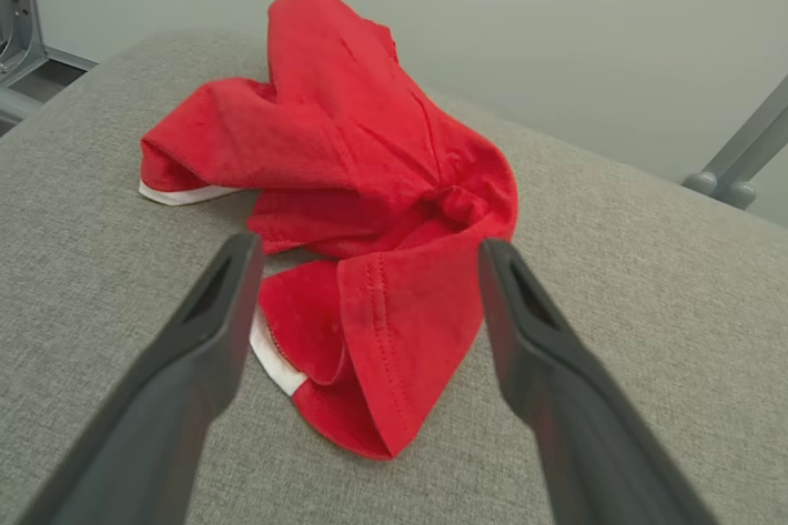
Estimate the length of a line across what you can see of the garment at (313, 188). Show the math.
Physical span ≈ 15.9 cm
Edges: (214, 81), (466, 354)
Span in pixels = √((466 - 214)² + (354 - 81)²) = 372 px
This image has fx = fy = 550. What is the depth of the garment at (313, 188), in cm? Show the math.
Depth = focal length · physical span / span in pixels = 550 · 15.9 / 372 = 23.5 cm
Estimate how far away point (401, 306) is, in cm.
19.6
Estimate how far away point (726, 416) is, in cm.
25.8
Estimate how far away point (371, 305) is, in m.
0.192
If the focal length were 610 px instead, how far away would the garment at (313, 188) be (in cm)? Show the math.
Depth = focal length · physical span / span in pixels = 610 · 15.9 / 372 = 26.1 cm
